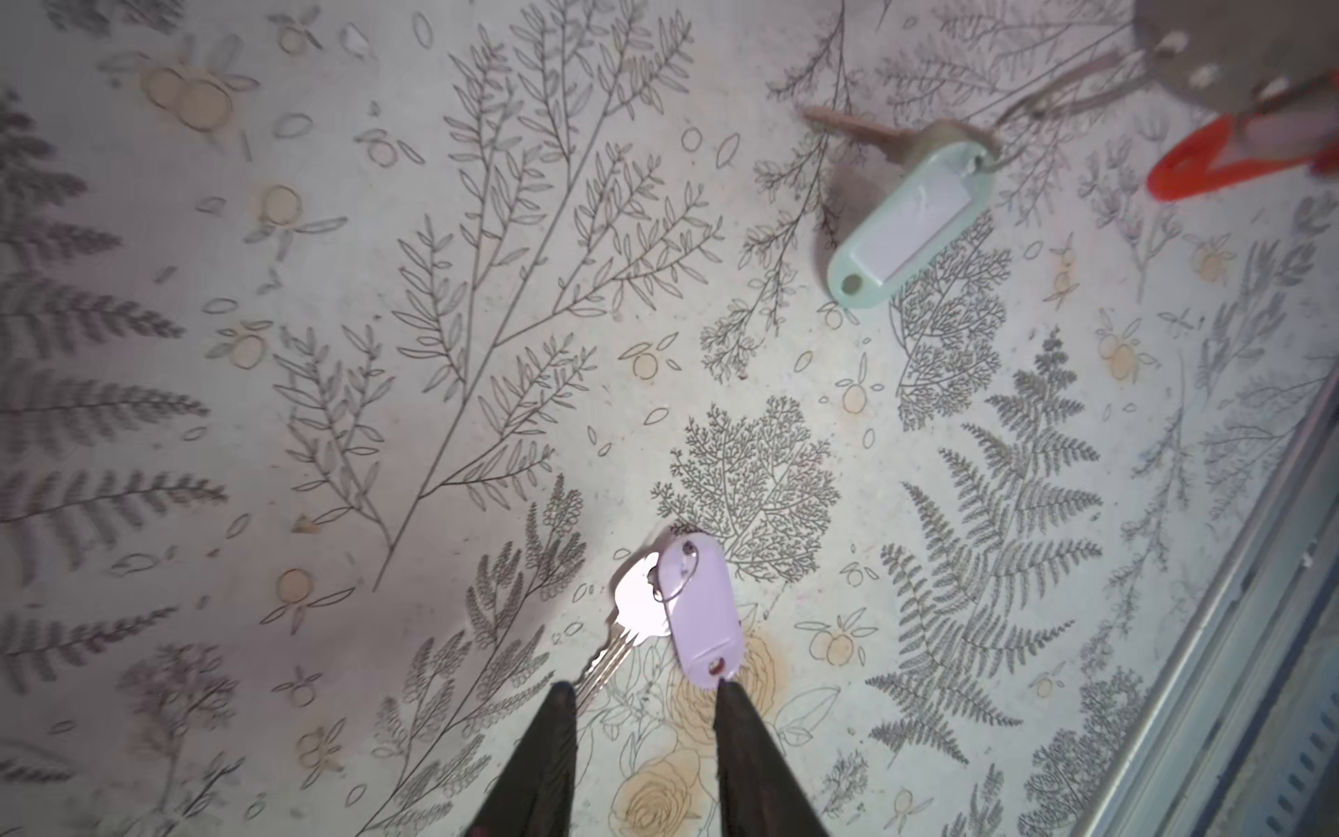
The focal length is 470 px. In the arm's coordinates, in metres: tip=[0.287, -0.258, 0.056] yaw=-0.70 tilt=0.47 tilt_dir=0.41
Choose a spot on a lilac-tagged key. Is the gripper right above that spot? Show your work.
Lilac-tagged key: pixel (694, 591)
Spot straight below the gripper: (609, 612)
Gap right in the picture: about 0.027 m
Gap up in the picture: about 0.003 m
Picture right, in the arm's axes = (cos(yaw), sin(yaw)) = (cos(-0.70), sin(-0.70)) = (0.765, -0.644)
Picture up, in the arm's axes = (-sin(yaw), cos(yaw)) = (0.644, 0.765)
Move = gap right * picture right + gap up * picture up = 0.027 * (0.765, -0.644) + 0.003 * (0.644, 0.765) = (0.023, -0.015) m
Target = tip + move = (0.287, -0.258) + (0.023, -0.015) = (0.310, -0.273) m
Length of the move = sqrt(0.023^2 + (-0.015)^2) = 0.027 m
Lined up (within 0.02 m)? 0.027 >= 0.02, so no
